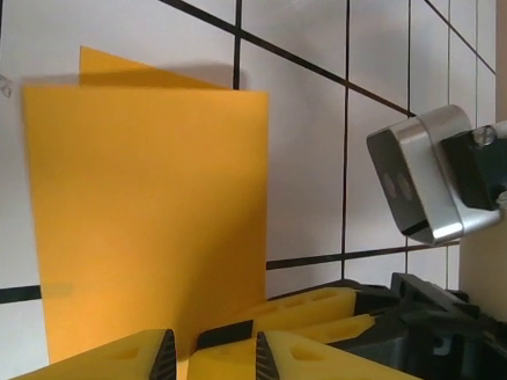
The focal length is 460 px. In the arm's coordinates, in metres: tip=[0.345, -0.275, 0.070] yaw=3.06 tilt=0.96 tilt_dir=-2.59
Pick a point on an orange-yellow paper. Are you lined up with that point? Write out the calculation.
Orange-yellow paper: at (148, 177)
Where the gripper would land if lowered vertically: (60, 306)
Error right in the image ≈ 0.031 m
Error up in the image ≈ 0.040 m
Image right, in the arm's axes = (cos(yaw), sin(yaw)) = (cos(3.06), sin(3.06)) = (-0.997, 0.082)
Image up, in the arm's axes = (-sin(yaw), cos(yaw)) = (-0.082, -0.997)
Move = error right × image right + error up × image up = 0.031 × (-0.997, 0.082) + 0.040 × (-0.082, -0.997) = (-0.034, -0.037) m
Goal = tip + move = (0.345, -0.275) + (-0.034, -0.037) = (0.311, -0.312) m
Length of the move = √((-0.034)² + (-0.037)²) = 0.050 m
Lined up (within 0.02 m)? 0.050 ≥ 0.02, so no
